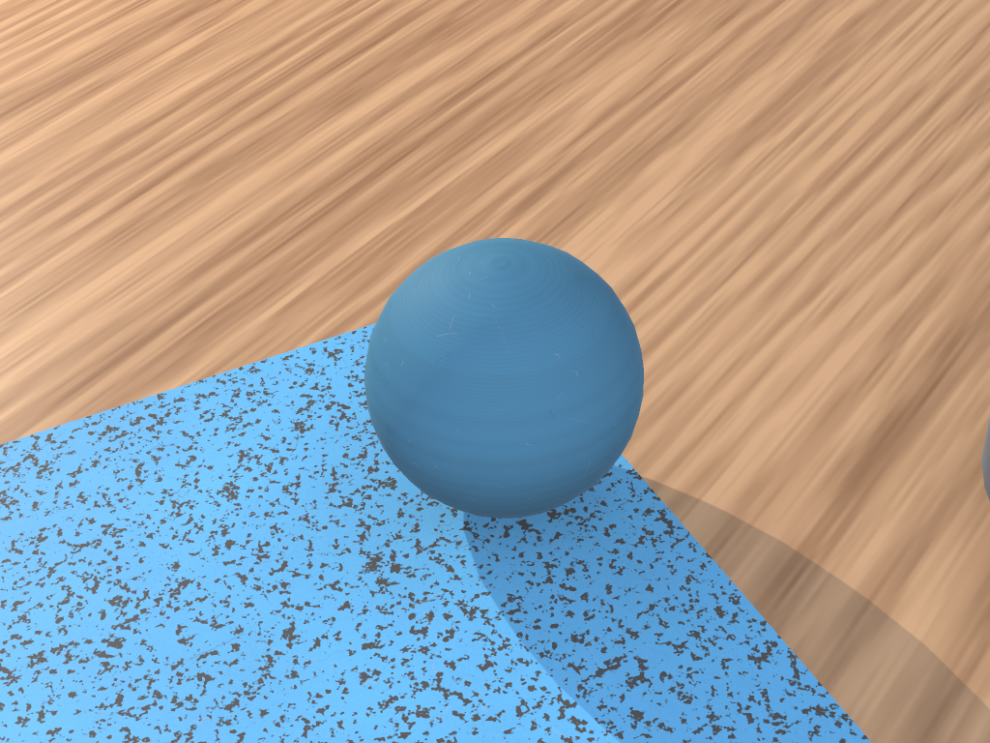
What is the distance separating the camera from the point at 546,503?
31.0 cm

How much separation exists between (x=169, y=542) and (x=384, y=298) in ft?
0.308

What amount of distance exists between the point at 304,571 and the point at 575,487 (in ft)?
0.192

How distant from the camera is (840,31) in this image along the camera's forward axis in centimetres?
49.7

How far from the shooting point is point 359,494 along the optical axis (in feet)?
1.107

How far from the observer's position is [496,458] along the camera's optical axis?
11.69 inches

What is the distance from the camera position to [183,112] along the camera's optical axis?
473 mm

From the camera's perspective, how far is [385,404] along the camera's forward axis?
1.003ft

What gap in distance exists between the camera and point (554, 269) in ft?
1.000

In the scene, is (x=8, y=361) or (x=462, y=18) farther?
(x=462, y=18)

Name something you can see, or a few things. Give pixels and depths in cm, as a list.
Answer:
- ball (504, 377): 29.3 cm

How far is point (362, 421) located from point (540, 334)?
75 millimetres

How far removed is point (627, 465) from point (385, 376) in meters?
0.065

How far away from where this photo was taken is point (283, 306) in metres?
0.393

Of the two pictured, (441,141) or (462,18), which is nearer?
(441,141)

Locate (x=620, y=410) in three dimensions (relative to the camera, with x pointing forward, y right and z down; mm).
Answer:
(305, 24, 8)

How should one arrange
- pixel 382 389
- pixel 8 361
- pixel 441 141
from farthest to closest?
pixel 441 141 → pixel 8 361 → pixel 382 389

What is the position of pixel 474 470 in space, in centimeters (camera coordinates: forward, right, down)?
(30.0, -0.4, 1.9)
